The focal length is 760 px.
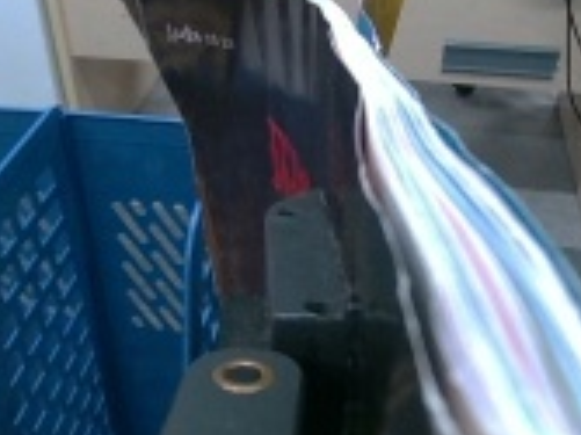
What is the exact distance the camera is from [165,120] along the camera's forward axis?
1.078 feet

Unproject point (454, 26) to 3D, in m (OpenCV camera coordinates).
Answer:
(0.301, -0.354, 1.395)

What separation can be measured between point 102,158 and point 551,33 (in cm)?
121.1

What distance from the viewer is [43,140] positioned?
0.32m

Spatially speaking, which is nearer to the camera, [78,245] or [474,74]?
[78,245]

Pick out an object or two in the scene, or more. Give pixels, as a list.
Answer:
- magazine [273, 137]

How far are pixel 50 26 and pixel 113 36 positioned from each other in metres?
0.13

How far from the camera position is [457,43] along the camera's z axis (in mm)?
1418

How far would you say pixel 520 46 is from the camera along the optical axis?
1.40 m

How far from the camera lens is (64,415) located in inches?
14.59

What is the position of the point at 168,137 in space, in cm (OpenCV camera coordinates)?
(-5.4, -3.6, 33.4)

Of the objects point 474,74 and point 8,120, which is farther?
point 474,74

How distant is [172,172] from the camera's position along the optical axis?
13.61 inches

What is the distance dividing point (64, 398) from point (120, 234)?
8.5 cm

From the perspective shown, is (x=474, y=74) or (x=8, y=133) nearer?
(x=8, y=133)

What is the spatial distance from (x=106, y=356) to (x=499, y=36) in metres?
1.17

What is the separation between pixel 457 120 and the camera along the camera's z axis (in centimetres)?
198.4

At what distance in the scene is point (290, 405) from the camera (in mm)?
69
